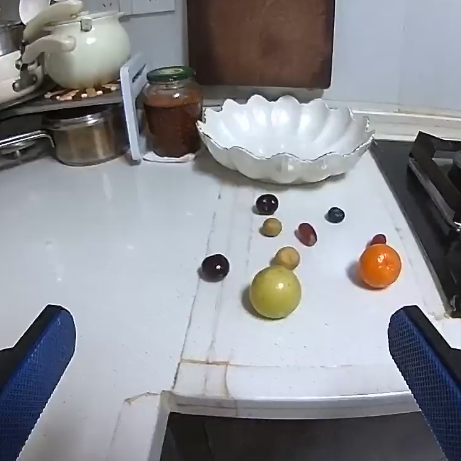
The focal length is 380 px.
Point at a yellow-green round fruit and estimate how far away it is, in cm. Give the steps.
Position in the image: (275, 291)
Edge pixels: (275, 265), (275, 318)
Apparent size = 318 − 265 = 53 px
Actual size ≈ 4.9 cm
Depth = focal length × actual size ÷ apparent size = 380 × 4.9 ÷ 53 = 35.1 cm
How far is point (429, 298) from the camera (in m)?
0.344
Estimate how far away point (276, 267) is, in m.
0.339
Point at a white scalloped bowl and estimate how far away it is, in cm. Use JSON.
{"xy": [285, 140], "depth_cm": 67.6}
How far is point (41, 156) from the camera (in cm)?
68.0
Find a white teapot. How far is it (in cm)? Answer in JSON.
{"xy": [82, 48], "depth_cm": 54.8}
